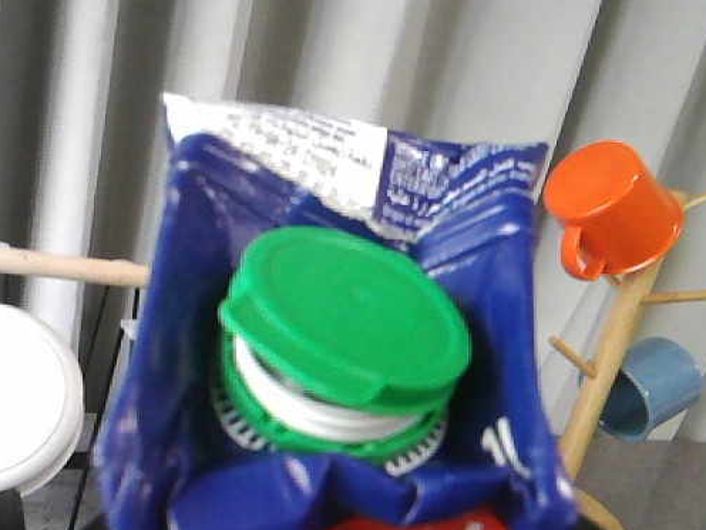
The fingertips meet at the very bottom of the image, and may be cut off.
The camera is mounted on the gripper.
Please tell me the depth of the carton at (338, 500) as seen from the camera. I need it in centimetres. 7.1 centimeters.
